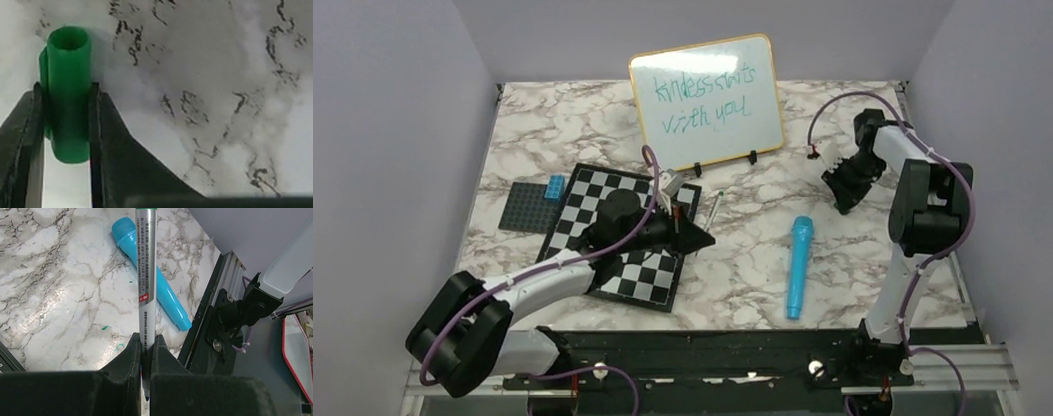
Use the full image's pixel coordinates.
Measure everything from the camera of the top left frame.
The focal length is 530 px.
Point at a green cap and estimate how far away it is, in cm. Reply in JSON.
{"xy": [67, 69], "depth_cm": 13.2}
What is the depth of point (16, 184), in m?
0.092
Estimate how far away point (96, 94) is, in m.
0.139
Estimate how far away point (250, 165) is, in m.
0.161
